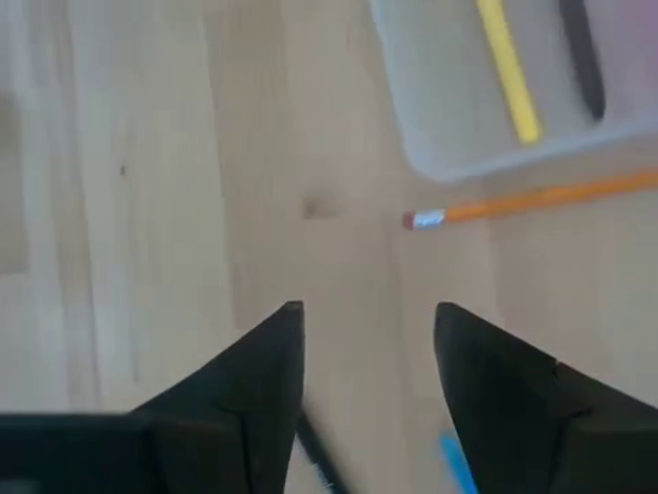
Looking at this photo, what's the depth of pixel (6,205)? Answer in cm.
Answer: That's 29.1 cm.
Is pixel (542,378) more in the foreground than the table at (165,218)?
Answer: yes
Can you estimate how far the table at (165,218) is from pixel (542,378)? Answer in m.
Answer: Close to 0.237 m.
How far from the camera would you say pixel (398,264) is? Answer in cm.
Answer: Depth: 23.2 cm.
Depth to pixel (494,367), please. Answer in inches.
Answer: Maybe 2.9 in.
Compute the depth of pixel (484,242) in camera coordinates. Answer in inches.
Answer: I'd estimate 8.8 in.
